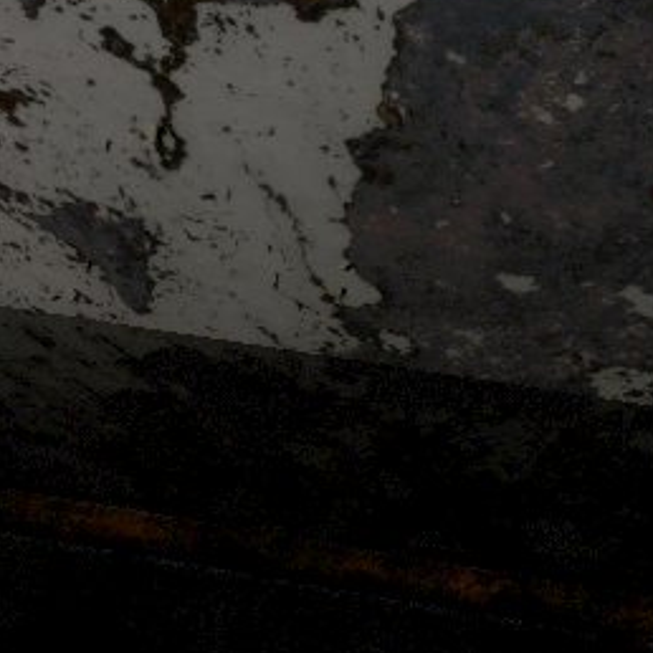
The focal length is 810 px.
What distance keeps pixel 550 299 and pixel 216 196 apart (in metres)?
2.28

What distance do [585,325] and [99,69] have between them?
3.42 m

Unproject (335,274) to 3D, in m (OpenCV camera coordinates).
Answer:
(0.10, -0.36, 5.74)

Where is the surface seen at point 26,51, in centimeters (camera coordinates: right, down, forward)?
(-154, -144, 464)

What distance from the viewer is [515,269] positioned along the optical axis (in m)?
5.17

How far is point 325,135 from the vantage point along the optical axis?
180 inches

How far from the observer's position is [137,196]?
552cm

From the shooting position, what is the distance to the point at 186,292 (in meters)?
6.47

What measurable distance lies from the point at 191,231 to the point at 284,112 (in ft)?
4.88

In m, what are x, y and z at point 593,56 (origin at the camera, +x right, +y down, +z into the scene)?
(1.24, -1.24, 3.65)

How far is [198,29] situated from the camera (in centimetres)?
418

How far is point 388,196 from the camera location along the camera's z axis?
4871 mm

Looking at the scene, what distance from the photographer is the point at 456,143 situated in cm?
435

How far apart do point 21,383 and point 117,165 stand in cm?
442

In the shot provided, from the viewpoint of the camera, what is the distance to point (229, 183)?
5.16m

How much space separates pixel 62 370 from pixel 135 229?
10.0 ft

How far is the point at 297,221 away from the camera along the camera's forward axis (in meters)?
5.32

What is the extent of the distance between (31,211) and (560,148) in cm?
371
